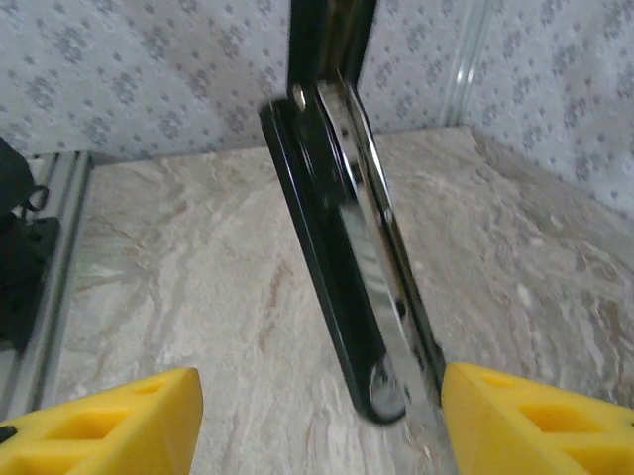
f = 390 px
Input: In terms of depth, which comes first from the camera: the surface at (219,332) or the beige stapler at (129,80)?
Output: The camera can't see the beige stapler from here.
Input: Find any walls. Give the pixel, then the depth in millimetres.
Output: (130,69), 601 mm
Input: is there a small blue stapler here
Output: No.
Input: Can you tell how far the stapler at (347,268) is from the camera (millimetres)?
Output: 150 mm.
